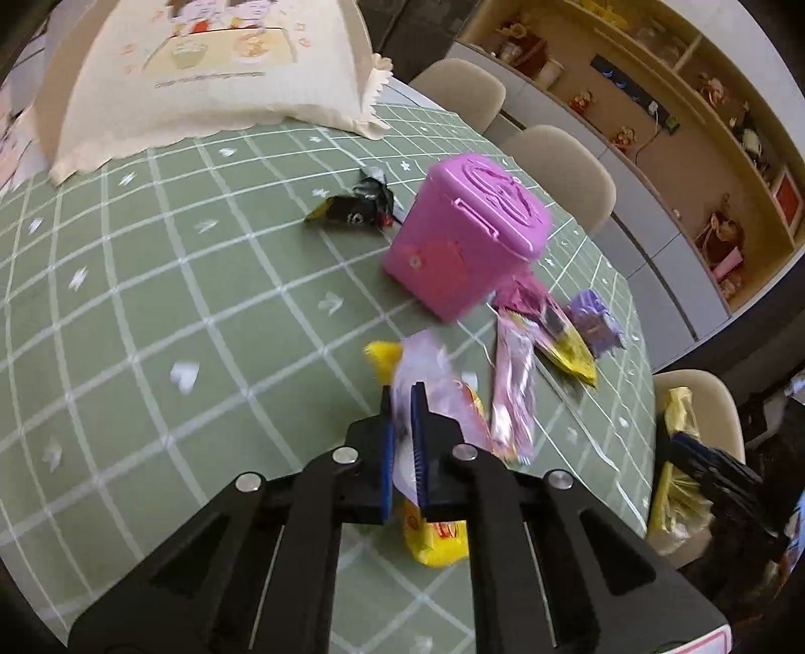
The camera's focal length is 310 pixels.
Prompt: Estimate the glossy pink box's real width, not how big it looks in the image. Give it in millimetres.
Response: That'd be about 72 millimeters.

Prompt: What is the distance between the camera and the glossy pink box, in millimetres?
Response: 156 millimeters, roughly.

